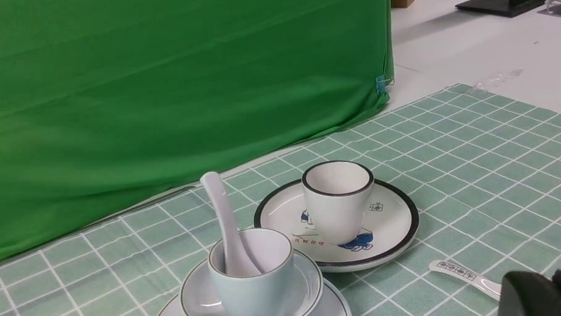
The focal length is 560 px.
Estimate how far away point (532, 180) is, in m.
0.74
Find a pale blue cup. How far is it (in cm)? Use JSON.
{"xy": [253, 295], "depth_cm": 46.0}
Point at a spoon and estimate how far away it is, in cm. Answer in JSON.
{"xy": [240, 266], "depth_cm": 49.8}
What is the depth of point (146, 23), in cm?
65.3
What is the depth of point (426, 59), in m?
1.19
